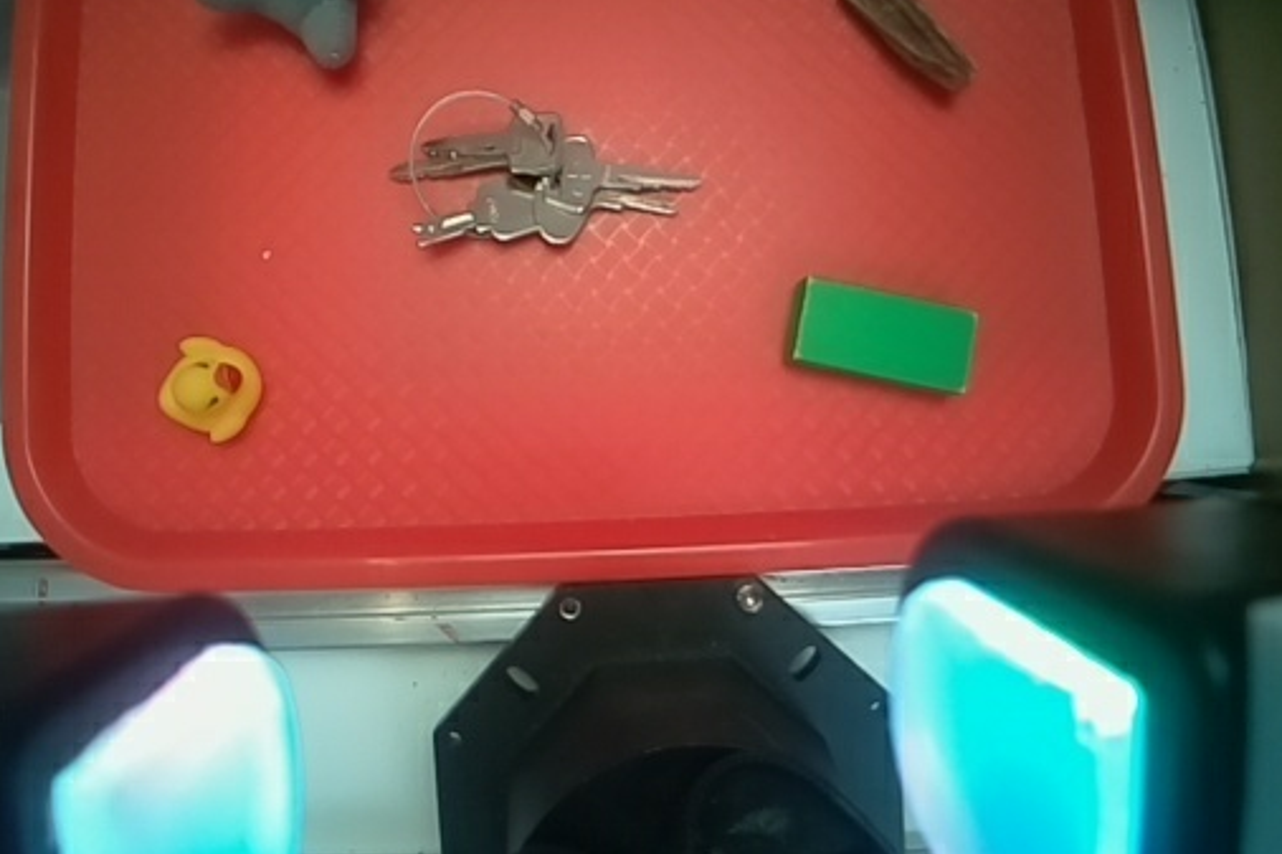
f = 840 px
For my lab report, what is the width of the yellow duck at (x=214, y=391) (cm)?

3.0 cm

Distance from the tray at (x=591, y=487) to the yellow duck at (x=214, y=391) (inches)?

5.2 in

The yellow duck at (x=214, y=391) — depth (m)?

0.279 m

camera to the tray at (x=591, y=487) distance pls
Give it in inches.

11.6 in

